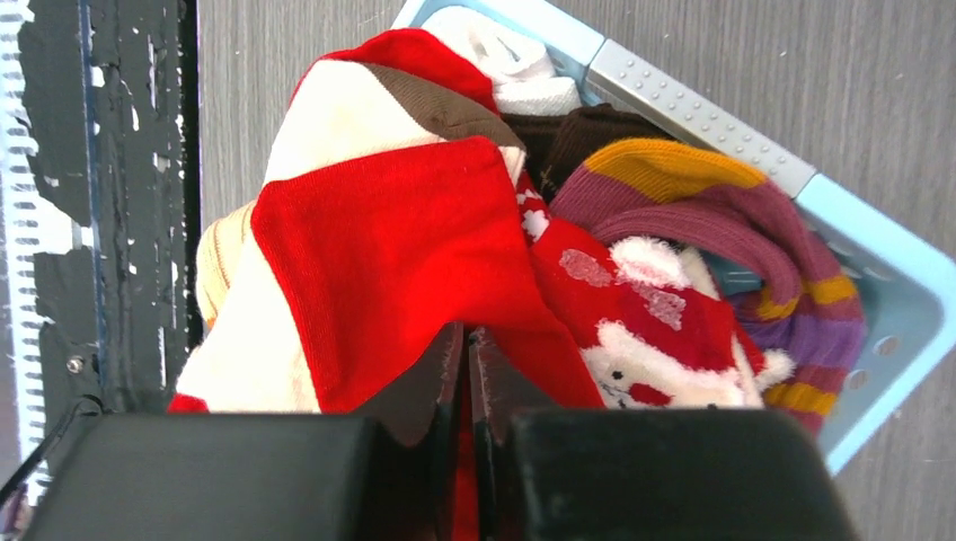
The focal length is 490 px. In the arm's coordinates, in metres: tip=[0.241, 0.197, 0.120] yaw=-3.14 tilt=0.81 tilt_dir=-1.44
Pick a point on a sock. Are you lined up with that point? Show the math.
Sock: at (509, 56)
Going straight down, the gripper lands at: (492, 295)
Offset right in the image ≈ 0.012 m
Offset up in the image ≈ 0.092 m
Image right, in the arm's axes = (cos(yaw), sin(yaw)) = (cos(-3.14), sin(-3.14)) = (-1.000, -0.002)
Image up, in the arm's axes = (-sin(yaw), cos(yaw)) = (0.002, -1.000)
Move = offset right × image right + offset up × image up = 0.012 × (-1.000, -0.002) + 0.092 × (0.002, -1.000) = (-0.012, -0.092) m
Target = tip + move = (0.241, 0.197) + (-0.012, -0.092) = (0.229, 0.105) m
Distance to move = √((-0.012)² + (-0.092)²) = 0.093 m
Lined up (within 0.02 m)? 0.093 ≥ 0.02, so no
